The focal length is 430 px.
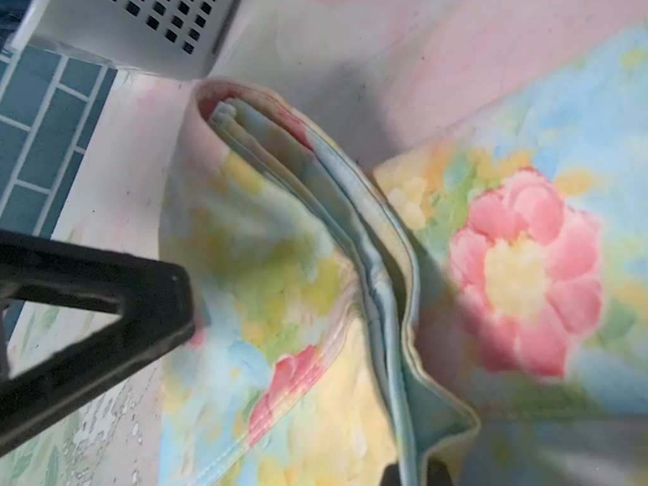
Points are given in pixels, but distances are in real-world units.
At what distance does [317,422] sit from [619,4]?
0.15 meters

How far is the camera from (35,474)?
0.40 metres

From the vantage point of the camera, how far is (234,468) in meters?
0.16

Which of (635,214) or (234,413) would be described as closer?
(635,214)

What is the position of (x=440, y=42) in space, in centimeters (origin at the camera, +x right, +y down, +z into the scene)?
(5.1, -8.0, 17.6)

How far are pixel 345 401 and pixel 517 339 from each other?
2.06 inches

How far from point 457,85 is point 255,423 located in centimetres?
13.8

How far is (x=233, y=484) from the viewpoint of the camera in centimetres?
15.7

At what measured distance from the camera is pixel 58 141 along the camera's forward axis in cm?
65.1

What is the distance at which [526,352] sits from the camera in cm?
9.7

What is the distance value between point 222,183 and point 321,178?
0.04m

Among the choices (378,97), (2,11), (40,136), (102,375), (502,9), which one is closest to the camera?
(102,375)

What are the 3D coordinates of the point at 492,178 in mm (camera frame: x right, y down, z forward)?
(46, -16, 110)

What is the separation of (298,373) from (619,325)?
0.10 m

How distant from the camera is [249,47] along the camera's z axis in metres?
0.33

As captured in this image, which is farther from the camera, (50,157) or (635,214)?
(50,157)

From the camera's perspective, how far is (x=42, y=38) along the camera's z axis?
0.993 ft

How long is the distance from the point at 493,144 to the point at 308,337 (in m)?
0.08

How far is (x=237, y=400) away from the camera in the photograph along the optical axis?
16.3cm

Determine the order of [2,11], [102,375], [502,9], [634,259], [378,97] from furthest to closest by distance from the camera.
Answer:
1. [2,11]
2. [378,97]
3. [502,9]
4. [102,375]
5. [634,259]

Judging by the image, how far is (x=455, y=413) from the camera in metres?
0.11

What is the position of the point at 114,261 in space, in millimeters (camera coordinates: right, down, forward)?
(-41, 3, 97)
